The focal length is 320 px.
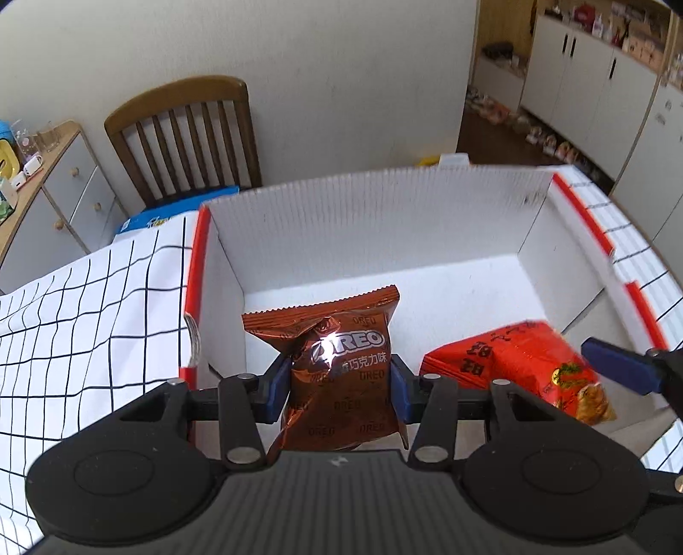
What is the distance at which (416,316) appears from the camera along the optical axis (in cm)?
25.1

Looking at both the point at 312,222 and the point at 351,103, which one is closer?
the point at 312,222

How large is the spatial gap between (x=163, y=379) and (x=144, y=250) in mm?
149

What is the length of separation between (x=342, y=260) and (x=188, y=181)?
828 millimetres

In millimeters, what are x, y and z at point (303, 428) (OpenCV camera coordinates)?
(-14, 60, 123)

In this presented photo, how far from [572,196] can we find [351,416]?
22.2 cm

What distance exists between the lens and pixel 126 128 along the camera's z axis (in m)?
0.673

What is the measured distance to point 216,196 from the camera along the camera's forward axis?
852 mm

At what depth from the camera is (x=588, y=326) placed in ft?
0.616

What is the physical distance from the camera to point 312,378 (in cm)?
12.4

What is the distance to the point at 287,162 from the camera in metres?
0.981

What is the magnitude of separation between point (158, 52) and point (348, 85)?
56.2cm

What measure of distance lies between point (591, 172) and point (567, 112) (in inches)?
16.80

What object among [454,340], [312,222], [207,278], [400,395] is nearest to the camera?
[400,395]

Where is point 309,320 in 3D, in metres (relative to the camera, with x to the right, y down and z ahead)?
(-0.012, 0.016, 0.138)

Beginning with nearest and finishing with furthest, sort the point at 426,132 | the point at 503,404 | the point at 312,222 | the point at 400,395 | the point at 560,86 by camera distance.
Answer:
the point at 503,404 → the point at 400,395 → the point at 312,222 → the point at 426,132 → the point at 560,86

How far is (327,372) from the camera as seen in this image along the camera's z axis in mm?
124

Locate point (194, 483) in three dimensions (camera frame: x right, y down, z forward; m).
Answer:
(-0.027, 0.038, 0.047)

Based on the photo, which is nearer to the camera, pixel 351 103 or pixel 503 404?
pixel 503 404

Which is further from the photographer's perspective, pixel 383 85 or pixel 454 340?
pixel 383 85

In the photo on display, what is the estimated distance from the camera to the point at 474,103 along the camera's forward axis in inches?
80.98

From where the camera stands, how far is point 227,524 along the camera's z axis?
3.9 centimetres

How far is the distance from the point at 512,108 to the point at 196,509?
2.699 meters
